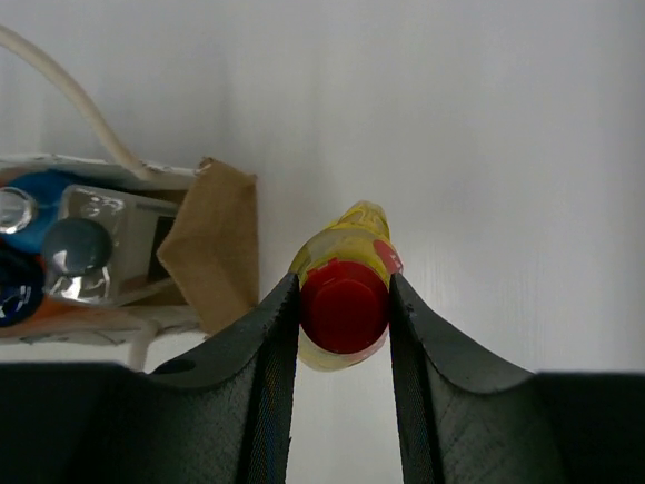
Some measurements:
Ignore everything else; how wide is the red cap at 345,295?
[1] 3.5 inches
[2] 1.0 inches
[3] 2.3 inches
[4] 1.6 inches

2

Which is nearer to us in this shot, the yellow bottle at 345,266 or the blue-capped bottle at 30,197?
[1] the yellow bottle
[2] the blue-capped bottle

1

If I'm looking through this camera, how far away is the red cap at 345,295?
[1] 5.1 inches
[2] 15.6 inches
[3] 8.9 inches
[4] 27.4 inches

1

